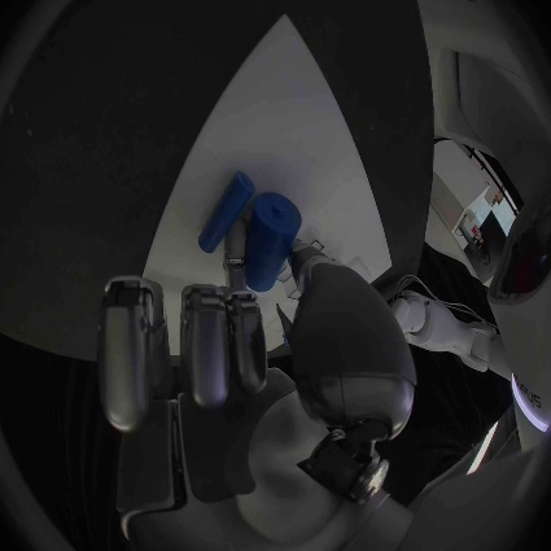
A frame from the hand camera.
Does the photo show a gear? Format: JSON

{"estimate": false}

